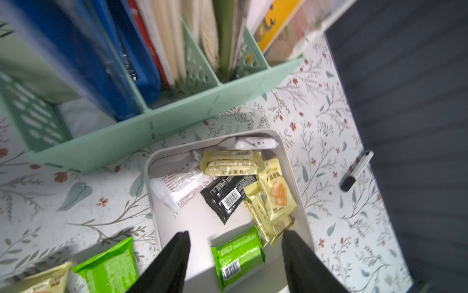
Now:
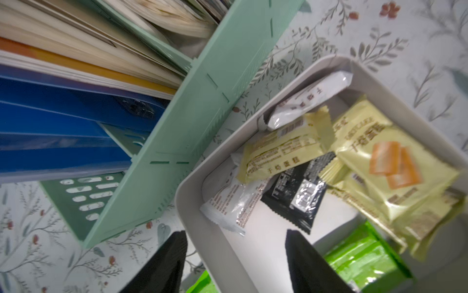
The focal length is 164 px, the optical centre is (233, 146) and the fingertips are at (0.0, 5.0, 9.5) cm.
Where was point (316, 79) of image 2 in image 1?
[262, 136]
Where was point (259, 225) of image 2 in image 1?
[192, 210]
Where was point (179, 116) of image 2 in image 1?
[189, 106]
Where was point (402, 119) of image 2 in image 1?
[287, 175]
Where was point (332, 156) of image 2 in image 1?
[254, 180]
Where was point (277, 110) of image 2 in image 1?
[241, 140]
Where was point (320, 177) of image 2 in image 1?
[244, 190]
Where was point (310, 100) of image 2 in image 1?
[258, 144]
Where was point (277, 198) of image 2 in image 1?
[212, 195]
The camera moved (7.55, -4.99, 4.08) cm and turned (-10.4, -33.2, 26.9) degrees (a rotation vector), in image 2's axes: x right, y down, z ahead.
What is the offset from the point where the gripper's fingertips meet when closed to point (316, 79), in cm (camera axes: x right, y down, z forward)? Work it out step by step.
Match in image 1: (262, 136)
Lens distortion: small
Corrected for the turn = (262, 136) rotated by (10.4, 33.2, -26.9) degrees = (366, 52)
Shift in x = 366 - 316 = 50 px
Pixels from centre = 366 - 233 = 133 px
Depth = (focal length * move right - pixels from centre * move ahead) / shift = (164 * 7.55 - 133 * 4.08) / 50 = (1238.2 - 542.64) / 50 = 695.56 / 50 = 13.9 cm
Right of the camera: about 7.1 cm
Down from the camera: about -5.3 cm
Offset = (right, down, depth) - fingertips = (7.1, -5.3, 13.9) - (0.0, 5.0, 9.5) = (7.1, -10.3, 4.4) cm
Between the fingers? no
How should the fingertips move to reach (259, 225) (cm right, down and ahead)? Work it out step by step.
Match in image 1: (192, 210)
Lens distortion: small
Corrected for the turn = (192, 210) rotated by (10.4, 33.2, -26.9) degrees = (314, 170)
Shift in x = 314 - 259 = 55 px
Pixels from centre = 314 - 233 = 81 px
Depth = (focal length * move right - pixels from centre * move ahead) / shift = (164 * 7.55 - 81 * 4.08) / 55 = (1238.2 - 330.48) / 55 = 907.72 / 55 = 16.5 cm
Right of the camera: about 2.6 cm
Down from the camera: about 7.5 cm
Offset = (right, down, depth) - fingertips = (2.6, 7.5, 16.5) - (0.0, 5.0, 9.5) = (2.6, 2.5, 7.0) cm
Between the fingers? no
